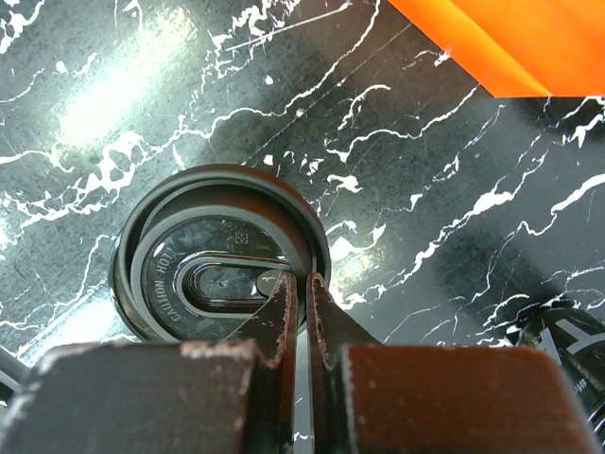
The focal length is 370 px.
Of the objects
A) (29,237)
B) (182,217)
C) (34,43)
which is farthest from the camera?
(29,237)

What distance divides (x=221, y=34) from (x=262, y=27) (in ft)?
0.08

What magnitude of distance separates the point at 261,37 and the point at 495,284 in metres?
0.24

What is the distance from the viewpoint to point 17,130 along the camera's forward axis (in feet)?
0.77

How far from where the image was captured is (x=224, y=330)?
15.2 centimetres

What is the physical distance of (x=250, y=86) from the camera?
0.23 meters

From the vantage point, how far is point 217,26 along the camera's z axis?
0.22 metres

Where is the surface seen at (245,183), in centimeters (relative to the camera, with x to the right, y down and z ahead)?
(-2.3, -1.8, 14.0)

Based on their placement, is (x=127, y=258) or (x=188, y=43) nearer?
(x=127, y=258)

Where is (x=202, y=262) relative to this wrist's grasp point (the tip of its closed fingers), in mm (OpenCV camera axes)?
(-37, -8, -10)

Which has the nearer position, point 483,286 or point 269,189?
point 269,189

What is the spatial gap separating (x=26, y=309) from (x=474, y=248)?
0.34 meters

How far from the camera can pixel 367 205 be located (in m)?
0.26

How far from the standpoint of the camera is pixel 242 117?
0.770ft

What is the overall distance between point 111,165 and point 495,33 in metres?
0.23

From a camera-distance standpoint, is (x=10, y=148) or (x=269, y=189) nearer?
(x=269, y=189)

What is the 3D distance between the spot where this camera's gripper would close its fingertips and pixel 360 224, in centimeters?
12.0

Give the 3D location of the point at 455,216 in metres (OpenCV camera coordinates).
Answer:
(0.105, -0.010, 0.259)

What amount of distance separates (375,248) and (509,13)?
0.16 meters

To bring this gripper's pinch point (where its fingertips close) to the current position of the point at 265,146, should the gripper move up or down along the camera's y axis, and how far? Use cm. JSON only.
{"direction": "up", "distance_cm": 7.5}

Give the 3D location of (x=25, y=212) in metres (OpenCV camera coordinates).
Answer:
(-0.193, -0.013, 0.252)

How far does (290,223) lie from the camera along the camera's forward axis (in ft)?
0.47

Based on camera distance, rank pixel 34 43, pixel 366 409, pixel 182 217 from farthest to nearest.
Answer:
pixel 34 43 > pixel 182 217 > pixel 366 409

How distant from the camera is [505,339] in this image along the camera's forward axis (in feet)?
0.96

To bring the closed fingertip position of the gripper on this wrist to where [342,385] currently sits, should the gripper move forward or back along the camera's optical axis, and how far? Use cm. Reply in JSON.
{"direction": "back", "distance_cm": 11.5}

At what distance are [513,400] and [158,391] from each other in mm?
30

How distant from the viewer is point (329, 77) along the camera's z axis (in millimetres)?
228
